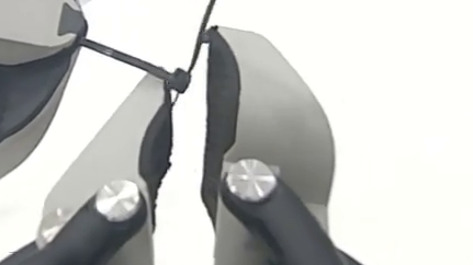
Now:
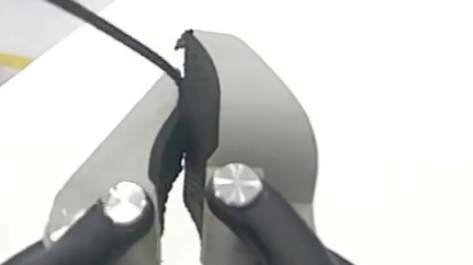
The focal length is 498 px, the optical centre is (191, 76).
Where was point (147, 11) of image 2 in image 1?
[116, 17]
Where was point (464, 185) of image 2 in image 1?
[425, 195]
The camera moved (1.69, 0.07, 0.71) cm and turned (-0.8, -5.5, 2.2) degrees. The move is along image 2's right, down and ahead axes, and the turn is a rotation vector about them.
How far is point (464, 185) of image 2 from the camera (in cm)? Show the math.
Match in image 1: (425, 195)
Lens distortion: small
Without the rotation = (425, 195) rotated by (0.8, 5.5, -2.2) degrees = (490, 183)
Disparity in x = 490 - 464 = 26 px
Pixels from centre = 490 - 191 = 299 px
Depth = (focal length · move right - pixels from centre · move ahead) / disparity = (498 · 1.69 - 299 · 0.71) / 26 = (841.62 - 212.29) / 26 = 629.33 / 26 = 24.2 cm
